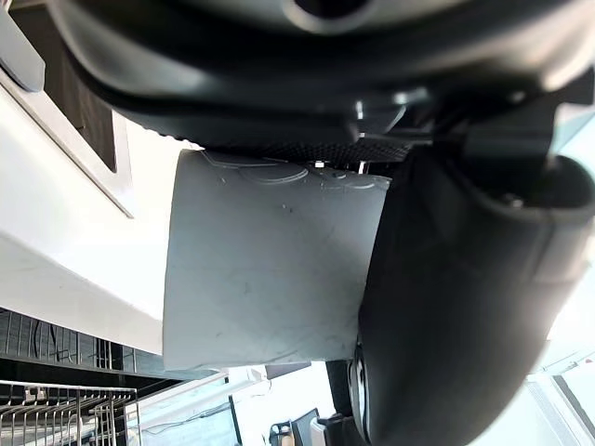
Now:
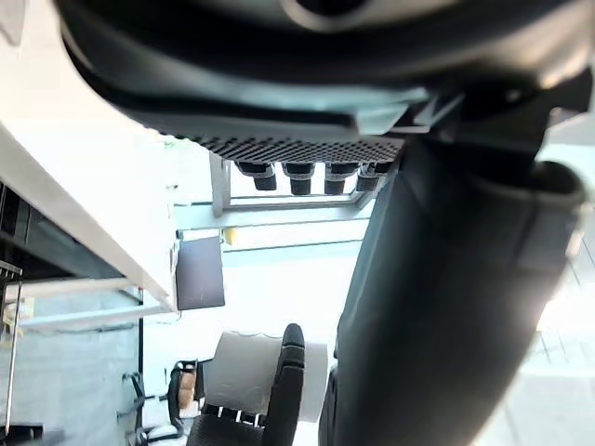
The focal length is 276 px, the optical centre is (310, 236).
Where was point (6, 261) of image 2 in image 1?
[120, 387]
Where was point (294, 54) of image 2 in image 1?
on the gripper
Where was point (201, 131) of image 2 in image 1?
on the gripper
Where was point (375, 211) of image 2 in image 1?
moved
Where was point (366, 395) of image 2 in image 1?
on the gripper
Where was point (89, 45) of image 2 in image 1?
on the gripper
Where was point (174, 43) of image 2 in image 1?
on the gripper
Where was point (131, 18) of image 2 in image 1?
on the gripper
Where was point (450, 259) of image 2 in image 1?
on the gripper
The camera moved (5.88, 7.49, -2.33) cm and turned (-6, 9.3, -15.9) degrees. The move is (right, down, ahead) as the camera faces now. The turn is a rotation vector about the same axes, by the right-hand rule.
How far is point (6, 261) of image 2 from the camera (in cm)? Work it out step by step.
Same point in image 1: (120, 387)
Lens distortion: too large to triangulate
Depth ≈ 51.5 cm
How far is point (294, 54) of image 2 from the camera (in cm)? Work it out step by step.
Same point in image 1: it moves with the camera, so can't triangulate
Depth ≈ 3.9 cm
